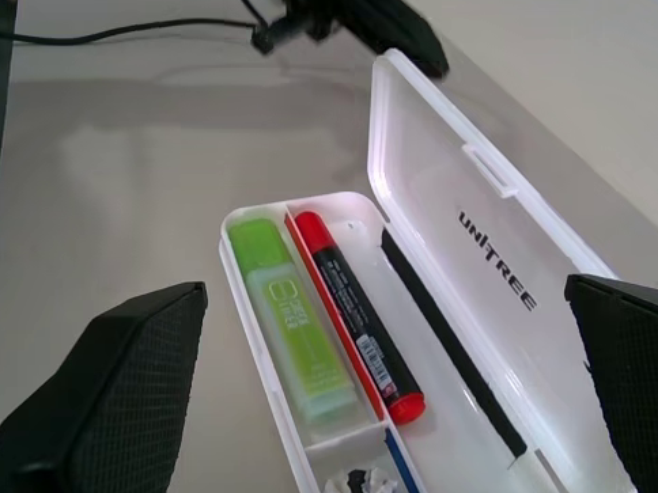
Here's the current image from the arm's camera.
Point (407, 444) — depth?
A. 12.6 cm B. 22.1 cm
B.
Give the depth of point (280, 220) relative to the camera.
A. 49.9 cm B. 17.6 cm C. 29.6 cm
C.
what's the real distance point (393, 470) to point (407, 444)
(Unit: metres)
0.014 m
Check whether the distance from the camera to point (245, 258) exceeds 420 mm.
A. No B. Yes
A.
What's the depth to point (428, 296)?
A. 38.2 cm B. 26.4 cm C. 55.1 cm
B.
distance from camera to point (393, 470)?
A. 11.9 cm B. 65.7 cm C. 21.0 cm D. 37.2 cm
C.
